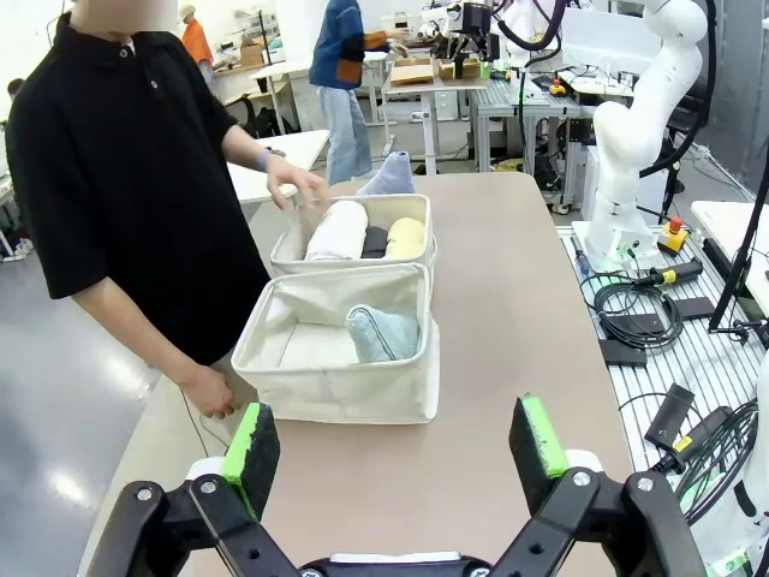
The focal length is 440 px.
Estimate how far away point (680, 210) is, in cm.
242.1
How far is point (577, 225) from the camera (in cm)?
118.9
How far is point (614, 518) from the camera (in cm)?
8.7
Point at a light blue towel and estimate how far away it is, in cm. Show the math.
Location: (386, 337)
Opposite edges: (382, 311), (382, 361)
Apparent size = 361 - 311 = 50 px
True size ≈ 6.4 cm
Depth = focal length * true size / apparent size = 440 * 6.4 / 50 = 56.3 cm
